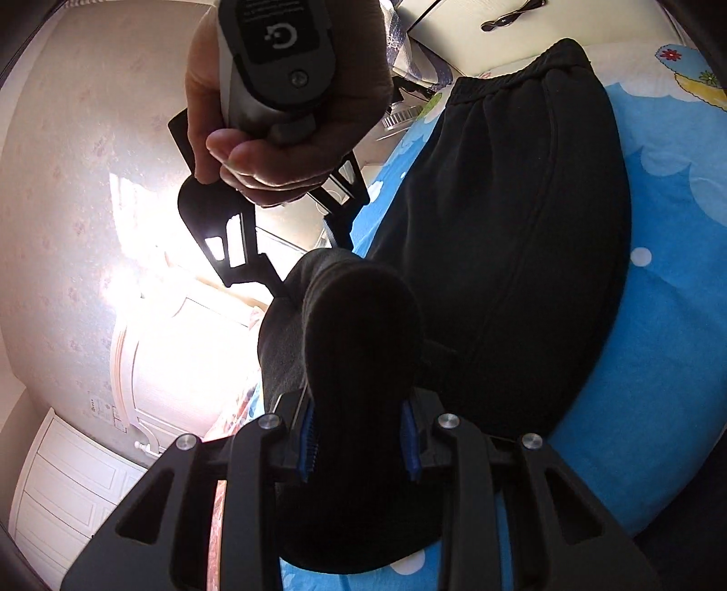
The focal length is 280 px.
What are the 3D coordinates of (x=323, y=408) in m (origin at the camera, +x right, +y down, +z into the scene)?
(-0.014, 0.038, 0.093)

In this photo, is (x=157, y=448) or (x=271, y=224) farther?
(x=157, y=448)

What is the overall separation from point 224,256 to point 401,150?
0.382 m

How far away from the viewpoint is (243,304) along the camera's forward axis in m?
0.967

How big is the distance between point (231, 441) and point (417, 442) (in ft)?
0.188

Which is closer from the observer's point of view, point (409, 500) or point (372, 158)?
point (409, 500)

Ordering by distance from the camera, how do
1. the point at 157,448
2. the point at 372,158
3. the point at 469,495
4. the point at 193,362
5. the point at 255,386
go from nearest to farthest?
the point at 469,495, the point at 255,386, the point at 372,158, the point at 193,362, the point at 157,448

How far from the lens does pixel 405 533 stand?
0.280 ft

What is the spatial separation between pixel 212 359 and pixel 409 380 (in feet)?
3.803

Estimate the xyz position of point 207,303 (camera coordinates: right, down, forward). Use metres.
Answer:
(-0.573, 0.011, 0.927)

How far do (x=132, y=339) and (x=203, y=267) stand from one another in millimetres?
547

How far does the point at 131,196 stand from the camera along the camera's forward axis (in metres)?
0.707

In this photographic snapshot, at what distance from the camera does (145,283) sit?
86.2 cm

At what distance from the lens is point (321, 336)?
88mm

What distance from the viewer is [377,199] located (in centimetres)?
43.7

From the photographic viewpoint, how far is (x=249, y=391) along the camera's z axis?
0.717 meters

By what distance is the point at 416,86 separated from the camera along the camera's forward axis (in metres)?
0.530
